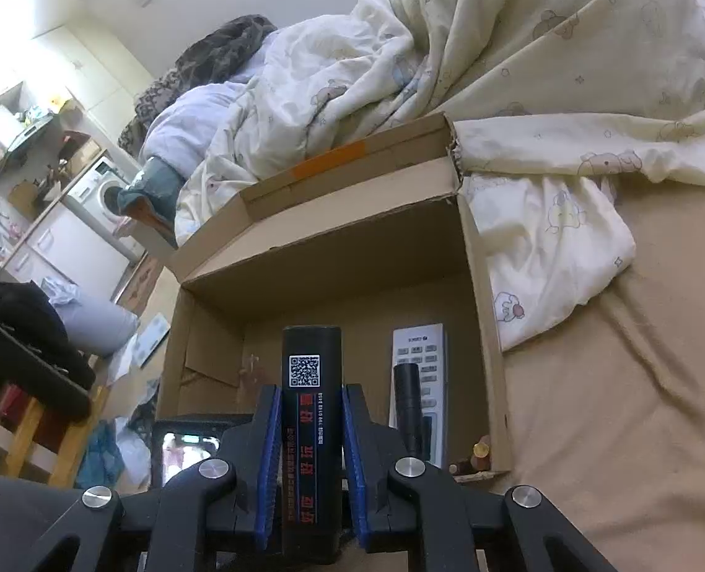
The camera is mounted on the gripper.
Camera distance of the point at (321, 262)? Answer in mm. 324mm, roughly.
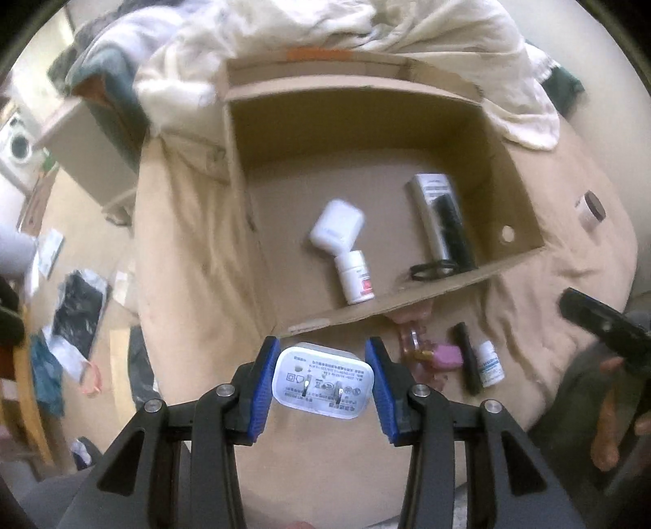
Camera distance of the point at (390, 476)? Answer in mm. 188mm, roughly.
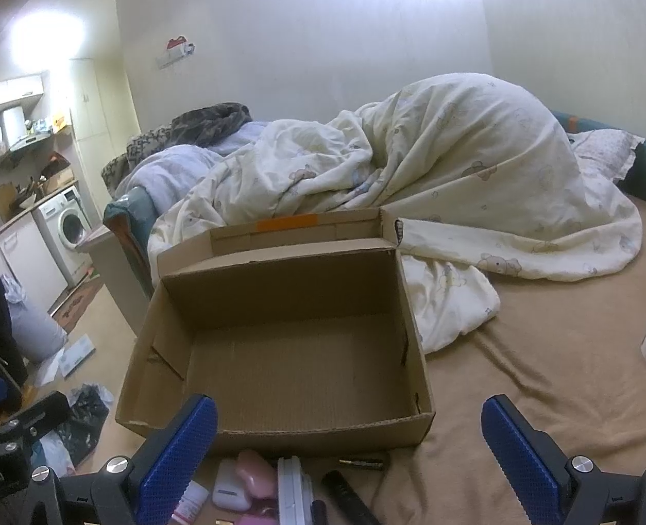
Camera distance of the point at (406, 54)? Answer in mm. 1473mm, roughly.
